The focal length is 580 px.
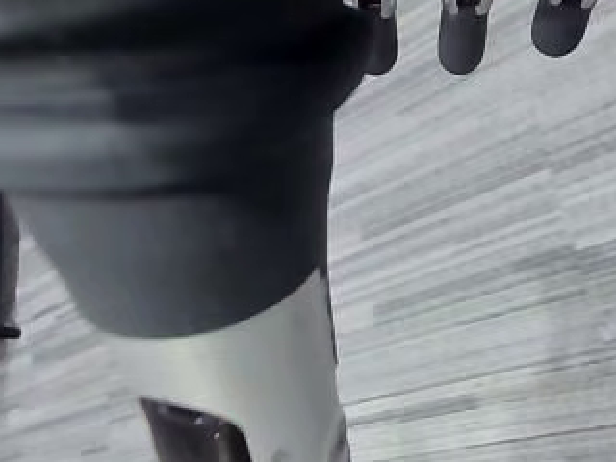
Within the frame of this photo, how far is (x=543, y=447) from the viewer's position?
0.627m

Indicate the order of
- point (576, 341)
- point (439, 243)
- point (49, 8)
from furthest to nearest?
1. point (439, 243)
2. point (576, 341)
3. point (49, 8)

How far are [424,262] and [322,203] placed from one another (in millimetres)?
726

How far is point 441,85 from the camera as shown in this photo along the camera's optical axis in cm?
79.2

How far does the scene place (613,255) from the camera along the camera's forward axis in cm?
59.6

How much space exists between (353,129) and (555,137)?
335 mm

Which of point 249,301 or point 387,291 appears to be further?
point 387,291

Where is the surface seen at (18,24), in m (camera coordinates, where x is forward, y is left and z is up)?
(0.045, 0.021, 0.015)

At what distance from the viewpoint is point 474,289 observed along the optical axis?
27.99 inches

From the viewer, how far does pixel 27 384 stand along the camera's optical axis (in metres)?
1.519

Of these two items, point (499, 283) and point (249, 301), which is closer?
point (249, 301)

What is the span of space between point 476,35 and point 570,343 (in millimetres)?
541

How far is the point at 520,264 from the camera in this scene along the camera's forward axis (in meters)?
0.671

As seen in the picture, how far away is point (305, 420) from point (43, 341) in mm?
1573

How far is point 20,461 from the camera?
1.477 m

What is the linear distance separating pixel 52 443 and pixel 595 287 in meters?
1.208

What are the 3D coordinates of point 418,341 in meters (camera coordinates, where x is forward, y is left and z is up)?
(0.761, -0.145, -0.142)

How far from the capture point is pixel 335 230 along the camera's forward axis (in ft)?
2.941

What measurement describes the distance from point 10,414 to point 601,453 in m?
1.406

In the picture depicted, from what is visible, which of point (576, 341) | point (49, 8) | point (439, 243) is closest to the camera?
point (49, 8)

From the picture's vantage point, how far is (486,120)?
731mm

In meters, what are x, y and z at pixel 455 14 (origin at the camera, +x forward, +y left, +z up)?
(0.159, -0.042, 0.063)

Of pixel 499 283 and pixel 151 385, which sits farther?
pixel 499 283
